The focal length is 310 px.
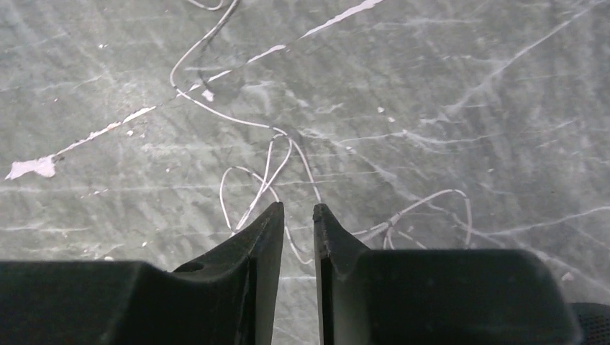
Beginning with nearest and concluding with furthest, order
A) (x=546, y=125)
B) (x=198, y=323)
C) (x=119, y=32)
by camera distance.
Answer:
(x=198, y=323) → (x=119, y=32) → (x=546, y=125)

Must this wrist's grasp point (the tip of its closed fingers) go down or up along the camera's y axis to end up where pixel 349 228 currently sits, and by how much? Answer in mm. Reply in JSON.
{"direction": "down", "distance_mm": 25}

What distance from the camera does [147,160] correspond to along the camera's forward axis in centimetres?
22.0

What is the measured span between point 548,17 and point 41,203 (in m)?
0.387

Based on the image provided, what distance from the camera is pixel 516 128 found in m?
0.233

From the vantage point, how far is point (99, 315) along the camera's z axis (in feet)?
0.098

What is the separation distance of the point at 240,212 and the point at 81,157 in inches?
4.61

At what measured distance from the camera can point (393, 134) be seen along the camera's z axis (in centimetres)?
22.8

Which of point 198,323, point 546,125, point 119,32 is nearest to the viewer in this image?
point 198,323

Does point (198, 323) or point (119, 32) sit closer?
point (198, 323)

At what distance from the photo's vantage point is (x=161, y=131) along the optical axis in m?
0.218

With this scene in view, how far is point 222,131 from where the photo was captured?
221mm

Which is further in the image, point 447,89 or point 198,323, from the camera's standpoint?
point 447,89

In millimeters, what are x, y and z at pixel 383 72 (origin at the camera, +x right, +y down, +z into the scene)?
(51, -70, 221)

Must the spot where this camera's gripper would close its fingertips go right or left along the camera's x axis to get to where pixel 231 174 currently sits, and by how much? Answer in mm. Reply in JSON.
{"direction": "left", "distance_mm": 51}

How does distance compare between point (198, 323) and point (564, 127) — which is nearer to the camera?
point (198, 323)

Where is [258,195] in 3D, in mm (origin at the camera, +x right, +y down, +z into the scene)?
(-38, 18, 228)

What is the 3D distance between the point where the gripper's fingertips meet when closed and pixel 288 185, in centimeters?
8.1

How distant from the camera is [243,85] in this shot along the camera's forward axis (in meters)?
0.217

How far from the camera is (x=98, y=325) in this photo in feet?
0.096

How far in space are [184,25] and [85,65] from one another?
7.2cm

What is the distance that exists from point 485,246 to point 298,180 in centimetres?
15.8

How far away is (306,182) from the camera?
0.229m

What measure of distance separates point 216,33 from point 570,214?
0.989 ft

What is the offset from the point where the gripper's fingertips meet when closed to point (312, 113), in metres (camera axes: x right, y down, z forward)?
(0.007, -0.059, 0.073)

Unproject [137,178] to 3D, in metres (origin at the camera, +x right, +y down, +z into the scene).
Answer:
(-0.123, 0.005, 0.221)
